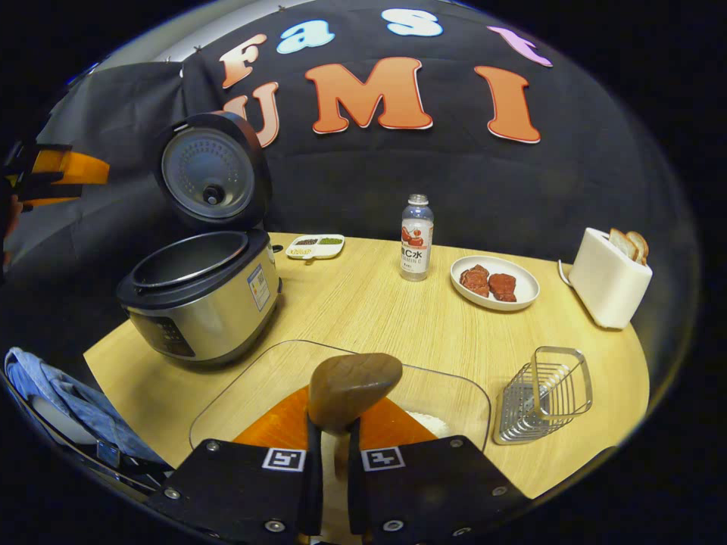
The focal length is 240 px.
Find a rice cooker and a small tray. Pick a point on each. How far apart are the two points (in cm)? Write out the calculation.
Rice cooker: pixel (199, 290), depth ≈ 23.9 cm
Small tray: pixel (314, 250), depth ≈ 65.5 cm
Offset in the image plane ≈ 13.9 cm
Depth offset = 65.5 - 23.9 = 41.6 cm
Straight-line distance = √(offset in the image plane² + depth offset²) = √(13.9² + 41.6²) = 43.9 cm
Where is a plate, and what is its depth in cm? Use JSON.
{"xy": [499, 266], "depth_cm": 47.7}
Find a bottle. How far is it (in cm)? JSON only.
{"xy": [418, 216], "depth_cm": 43.9}
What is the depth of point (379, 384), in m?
0.078
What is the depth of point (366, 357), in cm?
8.9
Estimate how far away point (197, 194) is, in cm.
37.1
